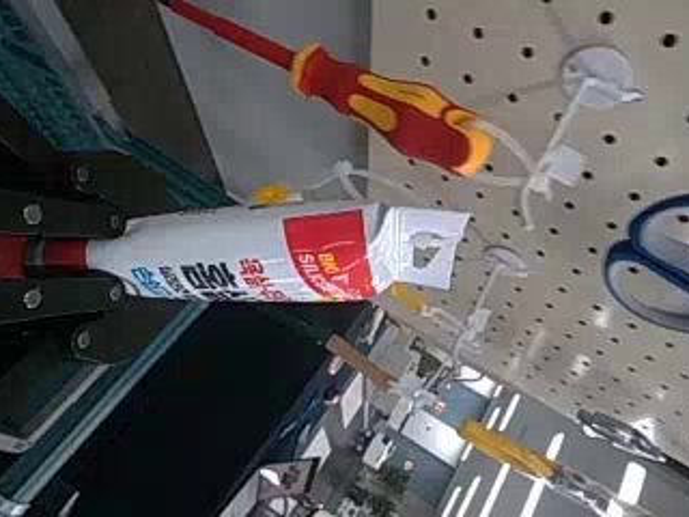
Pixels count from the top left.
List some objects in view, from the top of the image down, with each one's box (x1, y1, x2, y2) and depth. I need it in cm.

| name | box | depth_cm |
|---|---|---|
| red yellow screwdriver | [161, 0, 493, 177] | 20.0 |
| white pegboard hook | [472, 47, 644, 230] | 23.0 |

